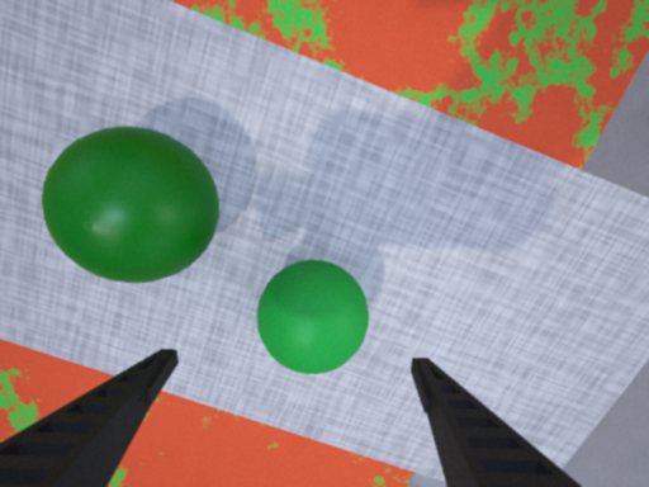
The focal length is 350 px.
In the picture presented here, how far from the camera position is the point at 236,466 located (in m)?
0.241

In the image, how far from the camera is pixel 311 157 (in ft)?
0.578

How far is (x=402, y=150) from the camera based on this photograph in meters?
0.174

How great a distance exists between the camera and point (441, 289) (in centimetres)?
19.6

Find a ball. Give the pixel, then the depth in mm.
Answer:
[312,316], 145 mm

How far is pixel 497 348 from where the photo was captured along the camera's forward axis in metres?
0.206

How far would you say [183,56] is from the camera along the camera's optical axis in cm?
16.4

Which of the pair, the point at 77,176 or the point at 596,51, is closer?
the point at 77,176

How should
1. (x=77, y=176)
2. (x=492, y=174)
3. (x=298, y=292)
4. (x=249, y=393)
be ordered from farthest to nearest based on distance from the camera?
1. (x=249, y=393)
2. (x=492, y=174)
3. (x=298, y=292)
4. (x=77, y=176)

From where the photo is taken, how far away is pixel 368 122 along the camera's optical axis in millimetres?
170

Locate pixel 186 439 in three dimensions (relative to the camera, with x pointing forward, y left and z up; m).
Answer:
(0.235, 0.093, -0.132)

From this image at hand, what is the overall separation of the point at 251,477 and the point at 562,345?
22.0 centimetres

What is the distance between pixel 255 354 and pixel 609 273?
0.673ft

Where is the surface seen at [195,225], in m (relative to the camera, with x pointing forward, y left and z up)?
(0.139, 0.051, 0.007)

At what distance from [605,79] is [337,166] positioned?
13.0 cm

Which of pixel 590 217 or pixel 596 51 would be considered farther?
pixel 590 217

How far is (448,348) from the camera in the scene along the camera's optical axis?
8.14 inches

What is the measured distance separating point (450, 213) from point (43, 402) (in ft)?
0.927
